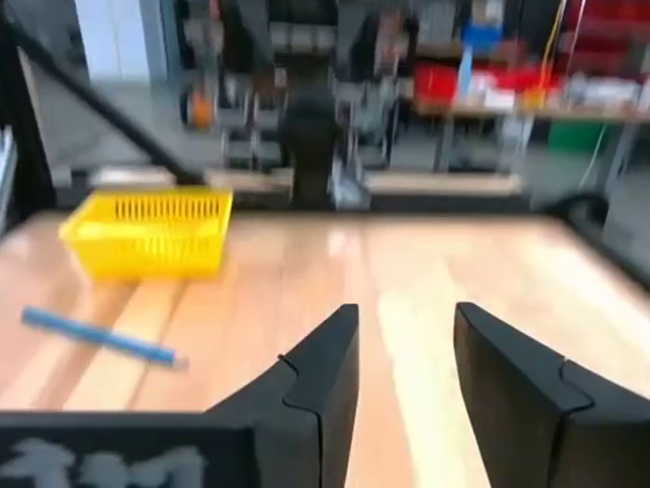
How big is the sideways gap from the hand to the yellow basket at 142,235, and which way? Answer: My estimate is 0.229 m to the left.
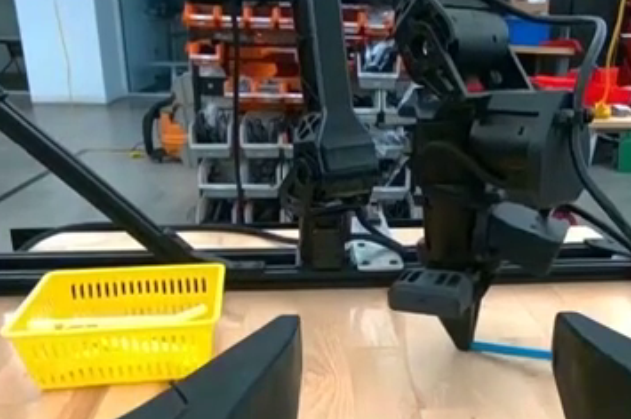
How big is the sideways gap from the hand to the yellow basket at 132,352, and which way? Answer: My estimate is 0.193 m to the left.
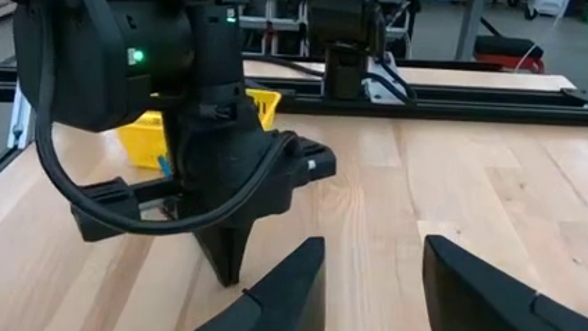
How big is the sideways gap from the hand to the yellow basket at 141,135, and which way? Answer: My estimate is 0.201 m to the left.
